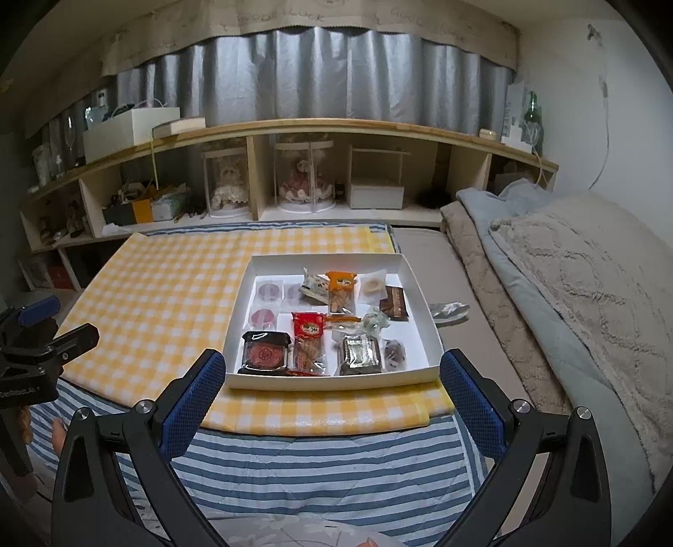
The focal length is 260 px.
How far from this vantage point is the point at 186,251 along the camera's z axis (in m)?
0.585

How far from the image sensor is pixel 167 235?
641mm

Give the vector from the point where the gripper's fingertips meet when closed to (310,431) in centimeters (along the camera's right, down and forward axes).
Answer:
(-2.6, 15.7, 15.0)

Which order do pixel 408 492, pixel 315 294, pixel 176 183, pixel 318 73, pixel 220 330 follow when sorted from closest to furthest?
pixel 408 492 < pixel 220 330 < pixel 315 294 < pixel 318 73 < pixel 176 183

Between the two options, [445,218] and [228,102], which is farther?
[228,102]

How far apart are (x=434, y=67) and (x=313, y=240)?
82.6cm

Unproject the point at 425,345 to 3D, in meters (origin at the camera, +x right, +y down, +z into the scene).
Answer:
(0.152, 0.113, 0.392)

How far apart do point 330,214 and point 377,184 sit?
0.595 ft

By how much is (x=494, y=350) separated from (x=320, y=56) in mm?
1010

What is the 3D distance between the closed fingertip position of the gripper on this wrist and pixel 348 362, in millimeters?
232

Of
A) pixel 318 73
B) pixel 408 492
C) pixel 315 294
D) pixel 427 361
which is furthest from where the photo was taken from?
pixel 318 73

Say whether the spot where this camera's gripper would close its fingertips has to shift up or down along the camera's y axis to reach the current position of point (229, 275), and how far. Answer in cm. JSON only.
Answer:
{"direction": "up", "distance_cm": 3.6}

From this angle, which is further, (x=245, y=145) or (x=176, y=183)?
(x=176, y=183)

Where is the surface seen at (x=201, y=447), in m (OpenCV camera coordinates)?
(-0.167, 0.222, 0.251)

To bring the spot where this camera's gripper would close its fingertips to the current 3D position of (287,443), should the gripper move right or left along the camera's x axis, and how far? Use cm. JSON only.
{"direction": "left", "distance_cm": 5.5}

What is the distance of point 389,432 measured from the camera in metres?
0.283

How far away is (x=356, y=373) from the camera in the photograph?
339 millimetres

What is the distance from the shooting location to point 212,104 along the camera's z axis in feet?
2.399

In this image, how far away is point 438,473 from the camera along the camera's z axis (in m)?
0.223

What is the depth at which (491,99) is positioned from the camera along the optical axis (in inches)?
29.18

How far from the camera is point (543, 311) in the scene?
13.51 inches

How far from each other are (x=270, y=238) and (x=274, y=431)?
45.8 cm

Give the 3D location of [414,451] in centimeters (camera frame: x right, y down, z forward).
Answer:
(10.3, 21.7, 25.5)

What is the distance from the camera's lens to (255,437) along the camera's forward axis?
0.274 m

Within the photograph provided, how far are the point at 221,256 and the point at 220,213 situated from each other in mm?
245

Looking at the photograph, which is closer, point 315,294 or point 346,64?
point 315,294

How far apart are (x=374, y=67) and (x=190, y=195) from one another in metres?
0.829
